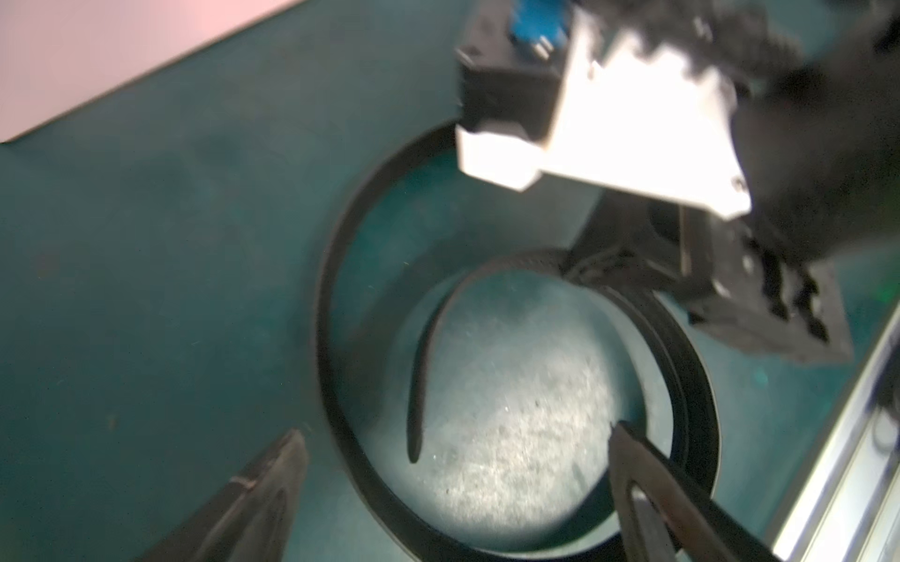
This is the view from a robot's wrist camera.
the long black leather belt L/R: right
